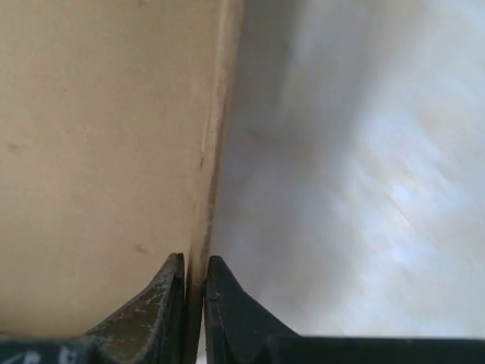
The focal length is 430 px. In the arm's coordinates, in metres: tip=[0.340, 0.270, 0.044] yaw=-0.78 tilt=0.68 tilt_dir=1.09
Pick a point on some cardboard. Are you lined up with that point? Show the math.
Cardboard: at (40, 89)
Spot straight below the gripper: (208, 245)
Offset right in the image: about -0.063 m
Offset up in the image: about 0.061 m
Image right, in the arm's axes = (cos(yaw), sin(yaw)) = (cos(-0.78), sin(-0.78)) = (0.711, -0.703)
Image up, in the arm's axes = (-sin(yaw), cos(yaw)) = (0.703, 0.711)
Move = offset right * image right + offset up * image up = -0.063 * (0.711, -0.703) + 0.061 * (0.703, 0.711) = (-0.002, 0.088) m
Target = tip + move = (0.340, 0.270) + (-0.002, 0.088) = (0.338, 0.358) m
Length of the move = sqrt((-0.002)^2 + 0.088^2) = 0.088 m
Lined up (within 0.02 m)? 0.088 >= 0.02, so no
